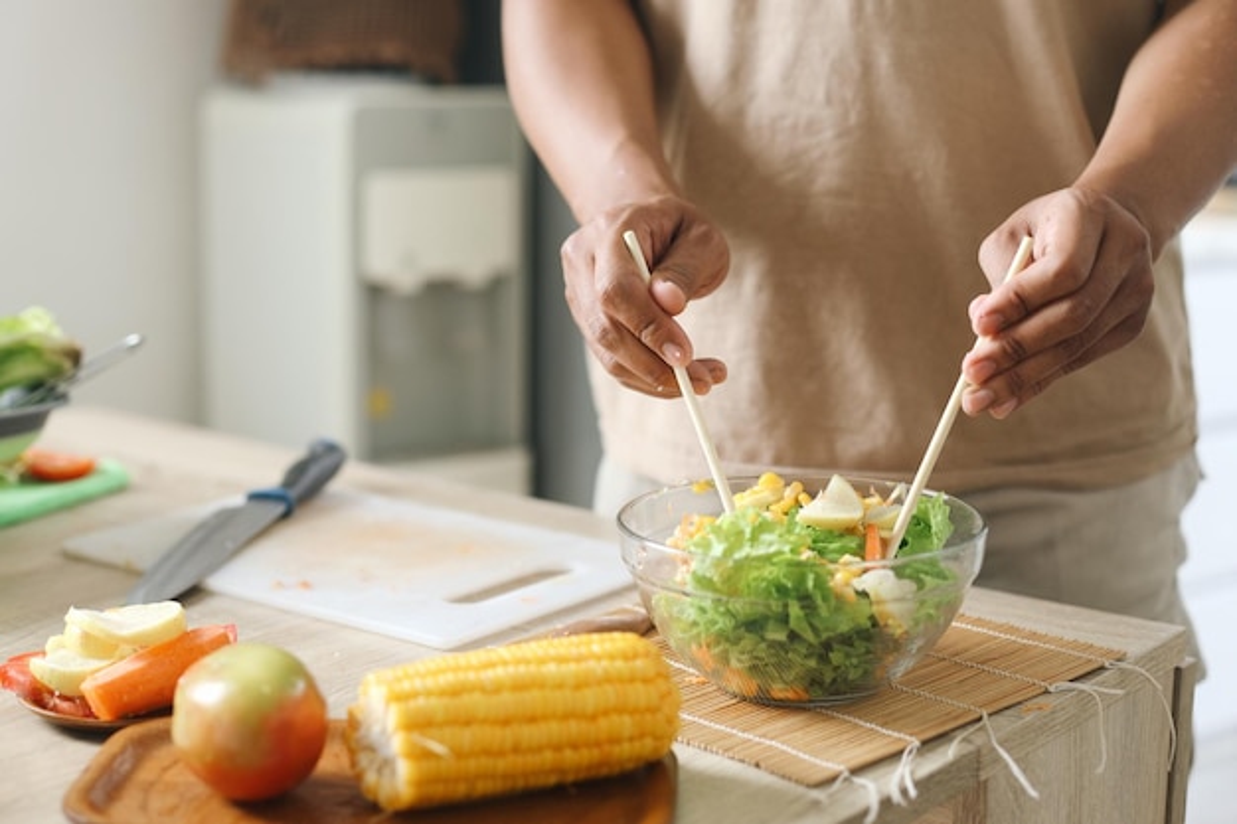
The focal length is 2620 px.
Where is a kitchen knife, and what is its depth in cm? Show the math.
Position in the image: (236, 526)
Edge pixels: (131, 603), (342, 449)
Apparent size = sqrt((342 - 131)^2 + (603 - 449)^2) = 261 px
True size ≈ 17.3 cm
Depth = focal length * true size / apparent size = 2620 * 17.3 / 261 = 173.7 cm
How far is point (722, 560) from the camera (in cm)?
134.8
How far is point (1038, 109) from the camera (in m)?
1.76
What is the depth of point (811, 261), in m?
1.77
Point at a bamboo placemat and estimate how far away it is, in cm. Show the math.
Position in the image: (896, 708)
Edge pixels: (686, 743), (1121, 653)
Apparent size = sqrt((1121 - 686)^2 + (743 - 653)^2) = 444 px
True size ≈ 23.4 cm
Depth = focal length * true size / apparent size = 2620 * 23.4 / 444 = 138.1 cm
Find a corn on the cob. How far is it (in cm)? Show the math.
Position in the image: (512, 720)
Edge pixels: (350, 747), (674, 688)
Apparent size = sqrt((674 - 350)^2 + (747 - 688)^2) = 329 px
True size ≈ 15.9 cm
Depth = focal length * true size / apparent size = 2620 * 15.9 / 329 = 126.6 cm
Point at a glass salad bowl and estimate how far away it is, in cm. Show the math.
Position in the image: (801, 583)
Edge pixels: (627, 568), (971, 583)
Apparent size = sqrt((971 - 627)^2 + (583 - 568)^2) = 344 px
True size ≈ 17.9 cm
Depth = focal length * true size / apparent size = 2620 * 17.9 / 344 = 136.3 cm
